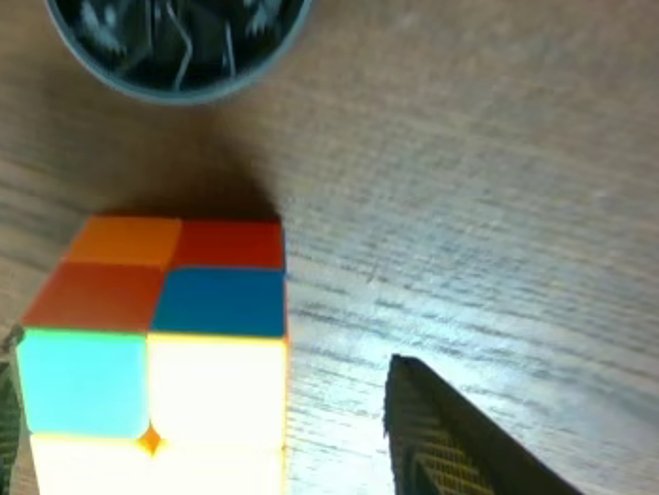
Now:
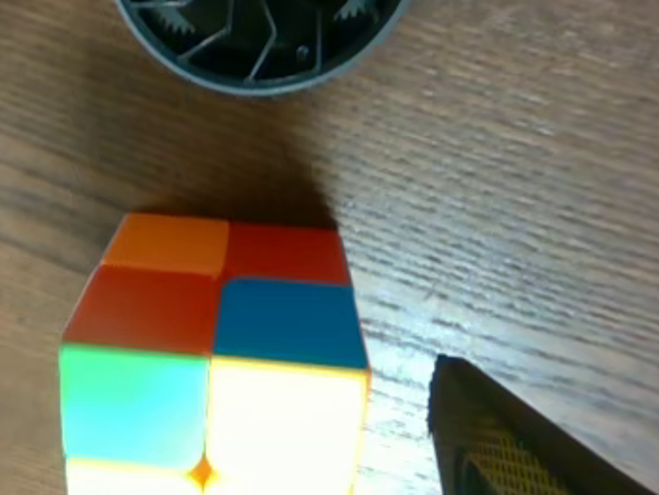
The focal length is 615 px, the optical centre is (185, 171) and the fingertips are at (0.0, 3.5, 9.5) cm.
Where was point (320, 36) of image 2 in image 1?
[231, 48]
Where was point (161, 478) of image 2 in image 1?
[115, 447]
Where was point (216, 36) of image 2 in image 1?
[142, 53]
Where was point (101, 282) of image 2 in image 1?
[60, 275]
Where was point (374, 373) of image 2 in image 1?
[326, 353]
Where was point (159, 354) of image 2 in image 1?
[108, 334]
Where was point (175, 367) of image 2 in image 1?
[122, 345]
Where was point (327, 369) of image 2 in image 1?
[252, 338]
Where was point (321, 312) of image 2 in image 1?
[254, 292]
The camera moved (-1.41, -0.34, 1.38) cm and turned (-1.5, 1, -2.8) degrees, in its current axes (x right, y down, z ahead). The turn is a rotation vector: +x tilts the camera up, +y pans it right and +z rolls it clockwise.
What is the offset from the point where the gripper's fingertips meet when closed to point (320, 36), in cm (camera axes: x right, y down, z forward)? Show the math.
In image 1: (231, 48)
Lens distortion: small
Corrected for the turn = (231, 48) rotated by (1.5, -1, 2.8) degrees = (227, 33)
Disparity in x = 227 - 320 = -93 px
Pixels from centre = 227 - 185 = 42 px
Depth = (focal length · move right - pixels from centre · move ahead) / disparity = (615 · (-1.41) - 42 · 1.38) / (-93) = (-867.15 - 57.96) / (-93) = -925.11 / (-93) = 9.9 cm
Right of the camera = (x - centre x) · depth / focal length = (320 - 185) · 9.9 / 615 = 2.2 cm
Down from the camera = (y - centre y) · depth / focal length = (36 - 171) · 9.9 / 615 = -2.2 cm
Offset = (right, down, depth) - fingertips = (2.2, -2.2, 9.9) - (0.0, 3.5, 9.5) = (2.2, -5.7, 0.4) cm
Between the fingers? no
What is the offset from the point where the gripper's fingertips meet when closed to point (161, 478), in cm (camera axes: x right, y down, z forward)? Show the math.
In image 1: (115, 447)
Lens distortion: small
Corrected for the turn = (115, 447) rotated by (1.5, -1, 2.8) degrees = (92, 425)
Disparity in x = 92 - 161 = -69 px
Pixels from centre = 92 - 185 = -93 px
Depth = (focal length · move right - pixels from centre · move ahead) / disparity = (615 · (-1.41) - (-93) · 1.38) / (-69) = (-867.15 - (-128.34)) / (-69) = -738.81 / (-69) = 10.7 cm
Right of the camera = (x - centre x) · depth / focal length = (161 - 185) · 10.7 / 615 = -0.4 cm
Down from the camera = (y - centre y) · depth / focal length = (478 - 171) · 10.7 / 615 = 5.3 cm
Offset = (right, down, depth) - fingertips = (-0.4, 5.3, 10.7) - (0.0, 3.5, 9.5) = (-0.4, 1.8, 1.2) cm
Between the fingers? no
